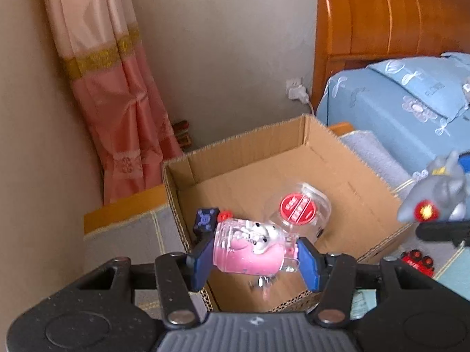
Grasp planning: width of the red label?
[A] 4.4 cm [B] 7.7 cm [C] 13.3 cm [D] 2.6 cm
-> [A]
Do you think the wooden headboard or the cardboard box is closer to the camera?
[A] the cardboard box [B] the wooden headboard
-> [A]
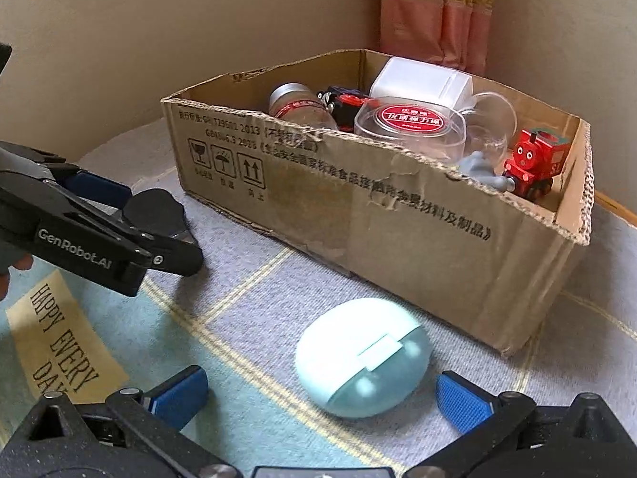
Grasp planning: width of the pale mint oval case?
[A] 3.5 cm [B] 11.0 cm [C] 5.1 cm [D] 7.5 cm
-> [C]
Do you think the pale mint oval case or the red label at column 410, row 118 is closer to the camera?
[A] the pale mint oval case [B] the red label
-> [A]
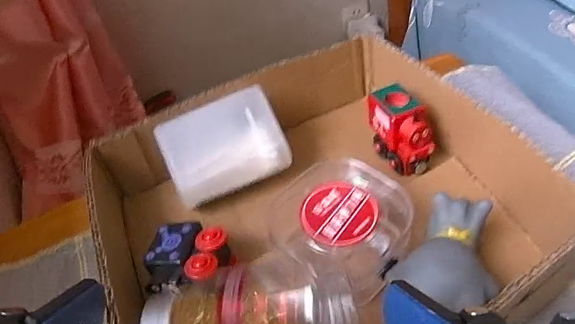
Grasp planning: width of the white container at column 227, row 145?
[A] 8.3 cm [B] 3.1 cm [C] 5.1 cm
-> [A]
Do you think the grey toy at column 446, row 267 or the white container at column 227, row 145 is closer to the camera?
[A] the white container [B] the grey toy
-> [B]
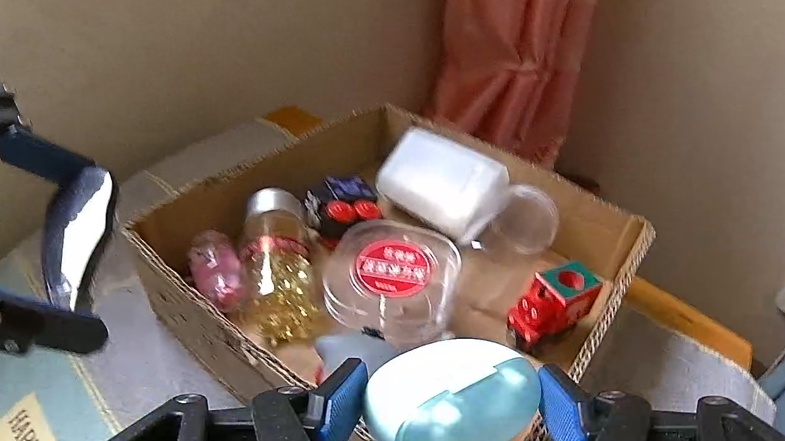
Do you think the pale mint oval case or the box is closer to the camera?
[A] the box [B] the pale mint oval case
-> [B]
